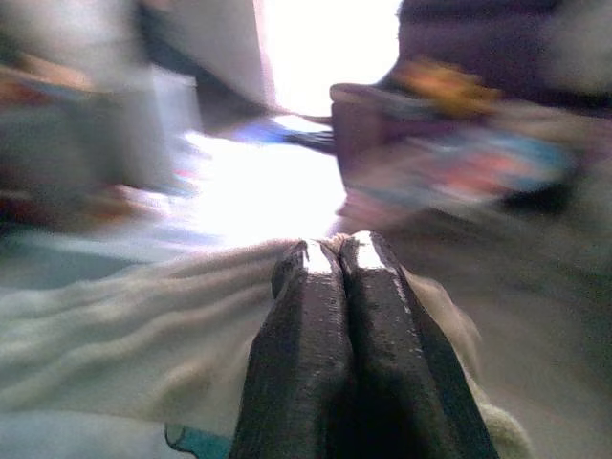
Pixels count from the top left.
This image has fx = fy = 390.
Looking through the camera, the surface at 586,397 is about 34.6 inches away.
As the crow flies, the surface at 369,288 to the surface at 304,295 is 0.5 inches.
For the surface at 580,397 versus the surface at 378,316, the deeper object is the surface at 580,397.
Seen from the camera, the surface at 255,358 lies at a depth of 2.4 inches.
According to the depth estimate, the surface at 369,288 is 2.7 inches from the camera.
